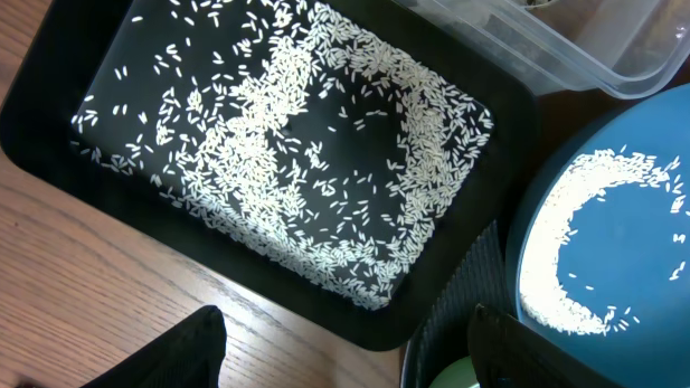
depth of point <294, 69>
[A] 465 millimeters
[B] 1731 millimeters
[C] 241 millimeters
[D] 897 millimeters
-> [C] 241 millimeters
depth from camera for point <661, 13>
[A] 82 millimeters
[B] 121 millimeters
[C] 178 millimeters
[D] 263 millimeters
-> [C] 178 millimeters
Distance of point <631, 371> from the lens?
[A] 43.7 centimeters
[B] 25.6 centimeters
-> [B] 25.6 centimeters
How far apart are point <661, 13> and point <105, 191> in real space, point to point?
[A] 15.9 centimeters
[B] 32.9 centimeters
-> [B] 32.9 centimeters
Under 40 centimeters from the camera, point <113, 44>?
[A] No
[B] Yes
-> [B] Yes
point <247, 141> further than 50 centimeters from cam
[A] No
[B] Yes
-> [A] No
